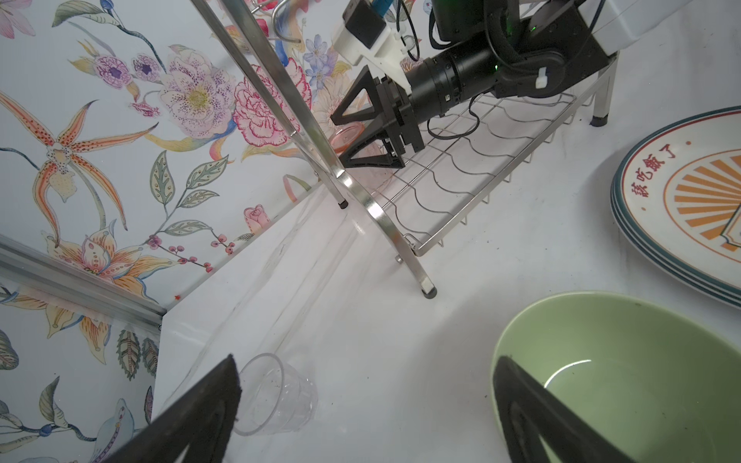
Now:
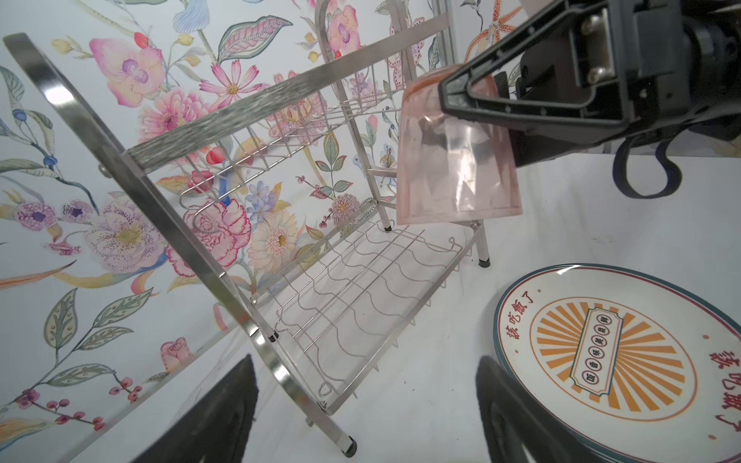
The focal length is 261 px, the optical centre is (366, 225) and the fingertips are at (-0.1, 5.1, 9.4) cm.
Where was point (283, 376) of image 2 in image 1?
[378, 213]
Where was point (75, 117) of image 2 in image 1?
out of view
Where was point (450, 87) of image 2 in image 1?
out of view
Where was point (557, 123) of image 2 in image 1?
out of view
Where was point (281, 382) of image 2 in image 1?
[376, 219]
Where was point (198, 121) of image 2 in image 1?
out of view
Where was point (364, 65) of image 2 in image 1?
out of view
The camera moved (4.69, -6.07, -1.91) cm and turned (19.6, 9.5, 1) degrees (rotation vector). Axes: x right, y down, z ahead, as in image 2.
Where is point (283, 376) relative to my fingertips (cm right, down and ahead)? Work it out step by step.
Same point in image 1: (378, 213)
Lens distortion: small, but non-square pixels can throw off triangulation
Estimated depth ≈ 23.2 cm
Right of the camera ≈ -7.4 cm
Down from the camera ≈ 12.6 cm
Offset = (right, down, depth) - fingertips = (-7.4, 12.6, 23.2) - (-0.1, 5.1, 9.4) = (-7.3, 7.5, 13.8) cm
Between the fingers? no
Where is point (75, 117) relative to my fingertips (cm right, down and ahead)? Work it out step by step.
Same point in image 1: out of view, so can't triangulate
Estimated depth ≈ 16.1 cm
Right of the camera ≈ -18.1 cm
Down from the camera ≈ -6.2 cm
Offset = (right, down, depth) - fingertips = (-18.1, -6.2, 16.1) - (-0.1, 5.1, 9.4) = (-18.0, -11.3, 6.7) cm
Between the fingers? no
